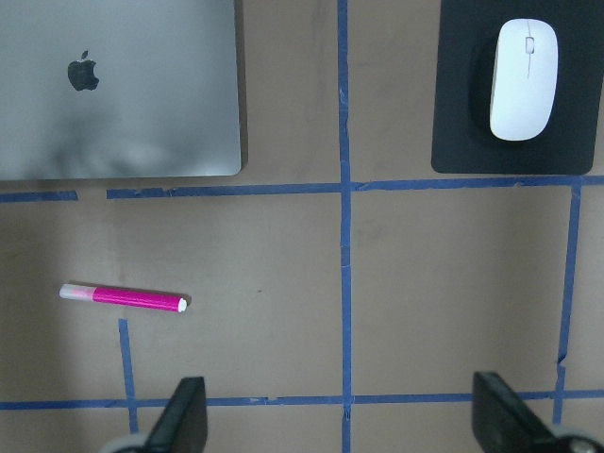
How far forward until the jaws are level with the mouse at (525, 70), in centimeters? Looks like 27.6 cm.
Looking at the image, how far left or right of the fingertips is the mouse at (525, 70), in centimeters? Maybe 19.6 cm right.
